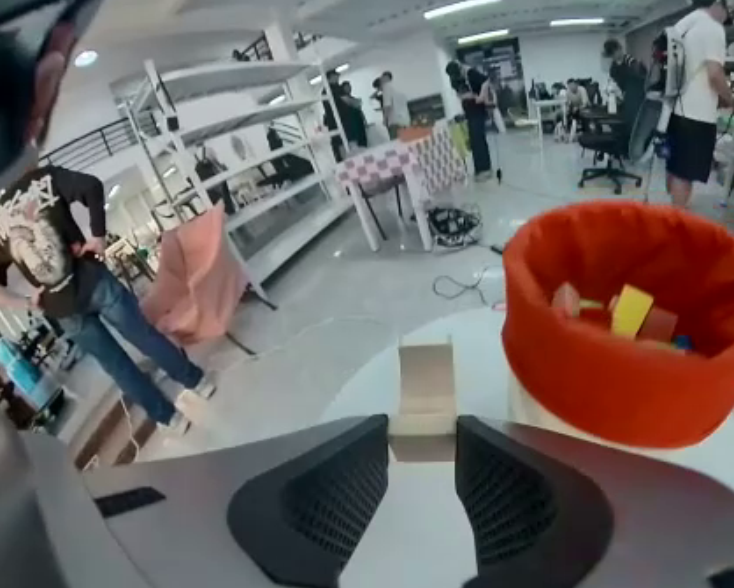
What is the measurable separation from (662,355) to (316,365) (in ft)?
4.705

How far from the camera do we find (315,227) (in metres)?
2.783

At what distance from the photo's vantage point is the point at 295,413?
1.209m

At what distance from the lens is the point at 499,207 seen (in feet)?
6.754

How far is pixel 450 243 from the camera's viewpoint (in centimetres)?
175.5

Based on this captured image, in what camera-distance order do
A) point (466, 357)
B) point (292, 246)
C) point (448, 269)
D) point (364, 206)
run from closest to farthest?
point (466, 357) < point (448, 269) < point (364, 206) < point (292, 246)

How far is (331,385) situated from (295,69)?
3.181 meters

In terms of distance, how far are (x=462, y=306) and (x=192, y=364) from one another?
1624 millimetres

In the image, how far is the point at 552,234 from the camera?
0.173m

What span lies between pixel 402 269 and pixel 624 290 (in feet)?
5.429

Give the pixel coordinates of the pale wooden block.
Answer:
(427, 390)

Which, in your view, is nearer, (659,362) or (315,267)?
(659,362)

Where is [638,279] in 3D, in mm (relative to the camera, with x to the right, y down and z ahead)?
(238, -11, 158)

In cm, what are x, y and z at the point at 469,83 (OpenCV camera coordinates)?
(101.5, -233.2, 226.1)

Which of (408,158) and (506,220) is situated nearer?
(408,158)

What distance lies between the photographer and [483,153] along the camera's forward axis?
2.762m

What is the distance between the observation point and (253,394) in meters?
1.402

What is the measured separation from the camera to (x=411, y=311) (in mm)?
1444

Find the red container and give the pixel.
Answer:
[643,330]
